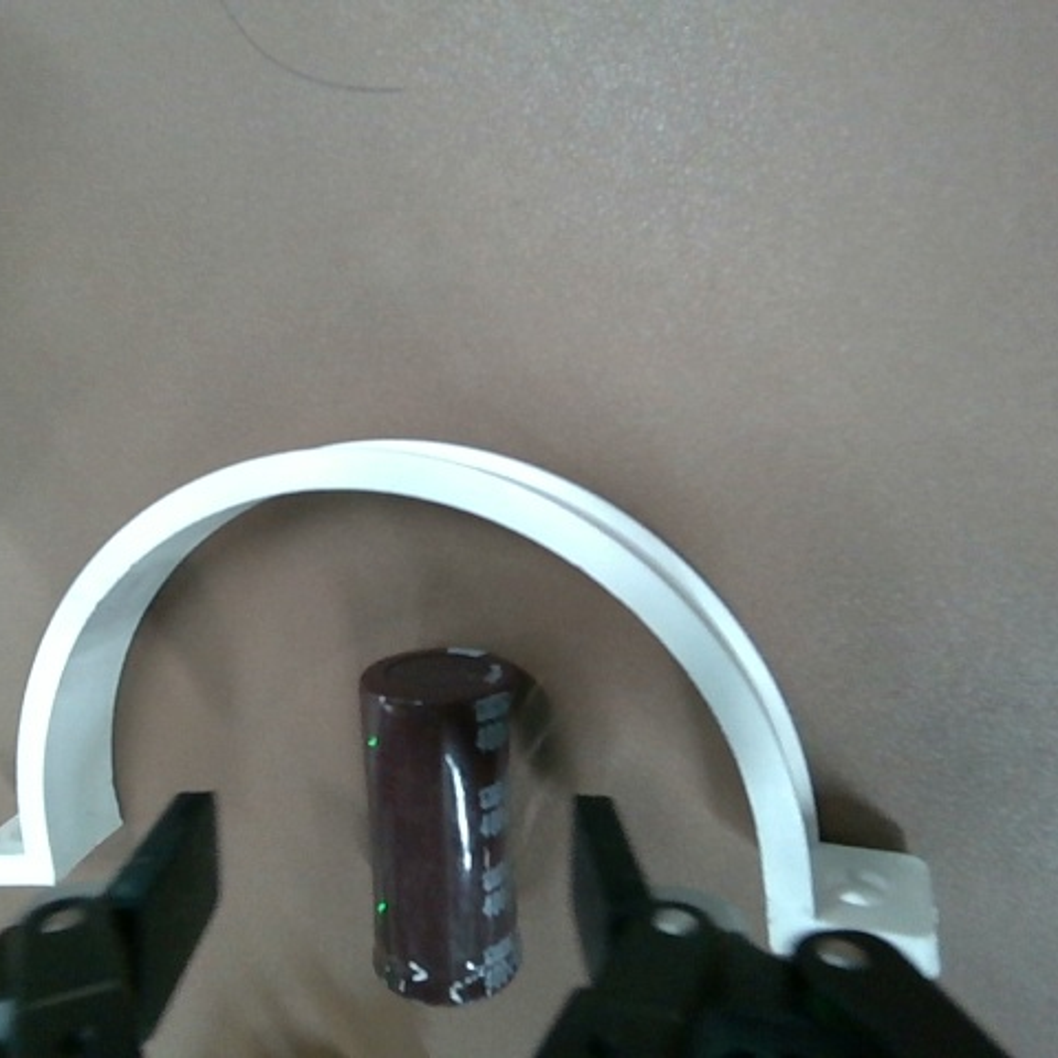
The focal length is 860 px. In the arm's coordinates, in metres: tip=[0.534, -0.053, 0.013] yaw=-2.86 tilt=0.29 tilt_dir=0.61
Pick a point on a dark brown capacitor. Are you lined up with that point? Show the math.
Dark brown capacitor: pixel (446, 818)
Spot straight below the gripper: (392, 861)
Offset right in the image ≈ 0.014 m
Offset up in the image ≈ 0.018 m
Image right, in the arm's axes = (cos(yaw), sin(yaw)) = (cos(-2.86), sin(-2.86)) = (-0.961, -0.278)
Image up, in the arm's axes = (-sin(yaw), cos(yaw)) = (0.278, -0.961)
Move = offset right * image right + offset up * image up = 0.014 * (-0.961, -0.278) + 0.018 * (0.278, -0.961) = (-0.008, -0.021) m
New position = tip + move = (0.534, -0.053) + (-0.008, -0.021) = (0.526, -0.074) m
Length of the move = sqrt((-0.008)^2 + (-0.021)^2) = 0.022 m
Lined up (within 0.02 m)? 0.022 >= 0.02, so no
